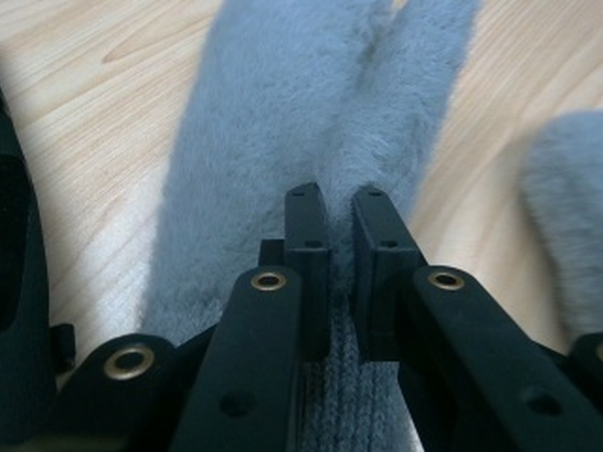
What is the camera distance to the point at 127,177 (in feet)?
0.540

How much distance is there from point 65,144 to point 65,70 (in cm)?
4.2

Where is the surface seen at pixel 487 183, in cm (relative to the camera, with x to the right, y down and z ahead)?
(8.4, -1.9, 18.4)

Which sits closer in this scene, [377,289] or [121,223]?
[377,289]

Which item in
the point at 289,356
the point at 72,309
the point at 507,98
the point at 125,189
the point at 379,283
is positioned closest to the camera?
the point at 289,356

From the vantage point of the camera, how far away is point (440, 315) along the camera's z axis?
65mm

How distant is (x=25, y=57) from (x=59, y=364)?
145mm

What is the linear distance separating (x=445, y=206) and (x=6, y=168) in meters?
0.170

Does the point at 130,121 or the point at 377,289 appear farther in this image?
the point at 130,121

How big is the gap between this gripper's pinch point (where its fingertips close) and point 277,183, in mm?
38

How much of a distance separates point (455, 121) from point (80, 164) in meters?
0.170

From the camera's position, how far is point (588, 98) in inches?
8.47

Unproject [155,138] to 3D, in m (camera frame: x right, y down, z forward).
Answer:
(-0.062, -0.037, 0.174)

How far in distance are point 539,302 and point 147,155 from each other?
170mm

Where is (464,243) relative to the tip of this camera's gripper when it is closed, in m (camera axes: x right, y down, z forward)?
(0.056, 0.001, 0.056)

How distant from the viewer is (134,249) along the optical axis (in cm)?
15.2

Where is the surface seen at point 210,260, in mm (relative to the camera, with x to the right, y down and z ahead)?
(-29, 11, 128)

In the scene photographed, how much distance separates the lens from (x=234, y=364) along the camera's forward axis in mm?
57

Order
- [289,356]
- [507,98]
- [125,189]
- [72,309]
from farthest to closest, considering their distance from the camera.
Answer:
[507,98] → [125,189] → [72,309] → [289,356]

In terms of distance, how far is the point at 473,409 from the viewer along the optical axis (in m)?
0.052

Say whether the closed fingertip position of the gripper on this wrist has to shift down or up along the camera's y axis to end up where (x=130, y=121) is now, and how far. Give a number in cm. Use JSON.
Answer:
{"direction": "up", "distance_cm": 5.2}

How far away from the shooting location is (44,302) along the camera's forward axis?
0.126 meters

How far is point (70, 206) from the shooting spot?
0.516ft

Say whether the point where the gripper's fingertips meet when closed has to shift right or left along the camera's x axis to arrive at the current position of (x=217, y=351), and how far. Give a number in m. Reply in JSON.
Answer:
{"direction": "left", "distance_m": 0.023}

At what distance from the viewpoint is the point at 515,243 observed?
17.1 cm

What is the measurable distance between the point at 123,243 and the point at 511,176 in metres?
0.170
